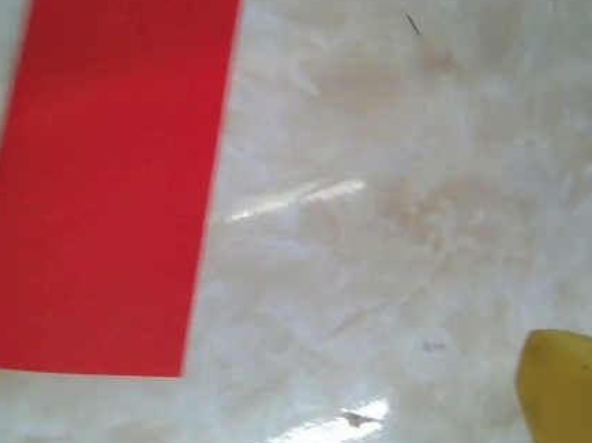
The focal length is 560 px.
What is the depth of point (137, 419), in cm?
24.0
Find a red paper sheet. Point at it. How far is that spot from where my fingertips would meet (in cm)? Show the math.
Where the fingertips would meet: at (250, 354), depth ≈ 9.4 cm
Red paper sheet: at (90, 242), depth ≈ 24.1 cm
Forward = object depth - fingertip depth = 24.1 - 9.4 = 14.7 cm
Right of the fingertips ≈ -6.8 cm
Down from the fingertips ≈ 0.5 cm
Total distance = sqrt(forward^2 + right^2 + down^2) = sqrt(14.7^2 + (-6.8)^2 + 0.5^2) = 16.2 cm
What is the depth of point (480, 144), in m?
0.308
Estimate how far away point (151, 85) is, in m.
0.256
